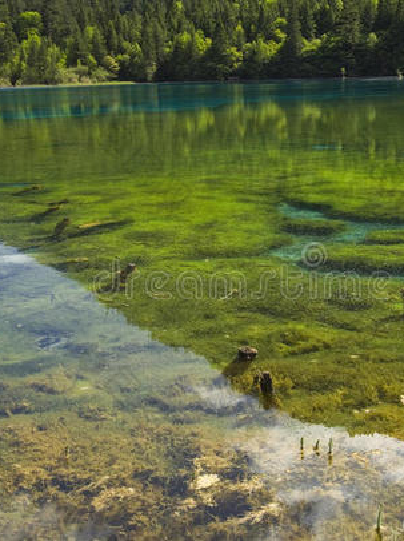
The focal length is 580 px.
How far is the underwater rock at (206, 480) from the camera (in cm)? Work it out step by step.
Endpoints: (193, 484), (220, 479)
Physical size ≈ 21.9 cm
Size in the image = √((220 - 193)² + (484 - 479)²) = 27 px
Distance = focal length · physical size / size in the image = 580 · 21.9 / 27 = 470.4 cm
